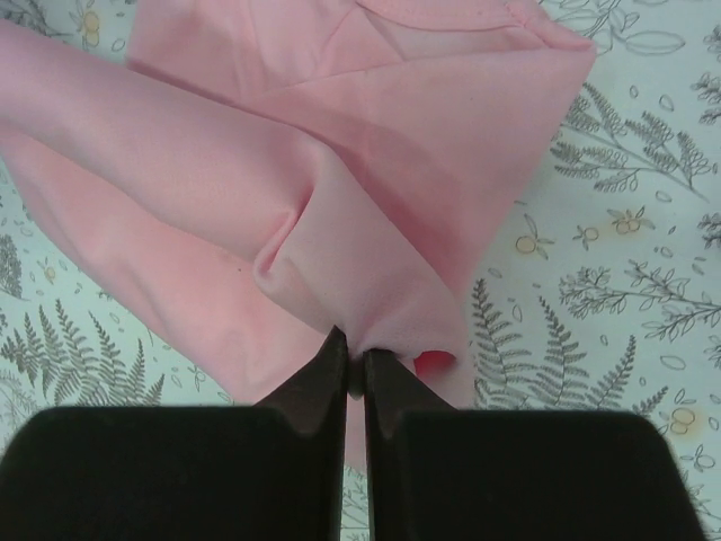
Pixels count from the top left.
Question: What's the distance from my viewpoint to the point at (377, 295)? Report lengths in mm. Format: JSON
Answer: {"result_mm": 138}

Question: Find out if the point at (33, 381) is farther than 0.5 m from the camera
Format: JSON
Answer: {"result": false}

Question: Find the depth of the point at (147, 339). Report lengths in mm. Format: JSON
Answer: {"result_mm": 290}

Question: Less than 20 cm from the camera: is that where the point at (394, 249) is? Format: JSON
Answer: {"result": true}

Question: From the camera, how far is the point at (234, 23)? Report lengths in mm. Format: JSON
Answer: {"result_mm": 216}

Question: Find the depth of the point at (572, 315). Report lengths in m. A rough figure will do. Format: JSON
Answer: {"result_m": 0.20}

